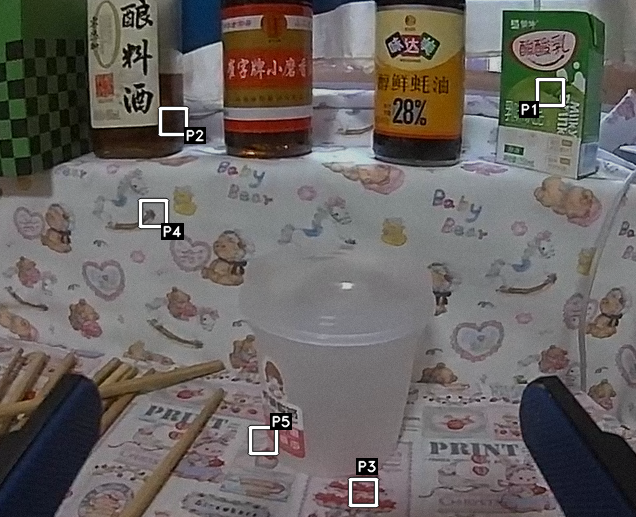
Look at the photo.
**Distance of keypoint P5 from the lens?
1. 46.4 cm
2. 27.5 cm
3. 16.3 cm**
2.

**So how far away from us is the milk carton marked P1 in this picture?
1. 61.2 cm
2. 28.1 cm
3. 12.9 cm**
2.

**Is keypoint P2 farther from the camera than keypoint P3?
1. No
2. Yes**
2.

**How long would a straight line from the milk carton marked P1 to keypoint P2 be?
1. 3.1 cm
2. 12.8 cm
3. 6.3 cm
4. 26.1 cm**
4.

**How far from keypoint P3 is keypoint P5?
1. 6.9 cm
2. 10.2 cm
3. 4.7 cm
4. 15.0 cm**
1.

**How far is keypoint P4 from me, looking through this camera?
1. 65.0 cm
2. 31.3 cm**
2.

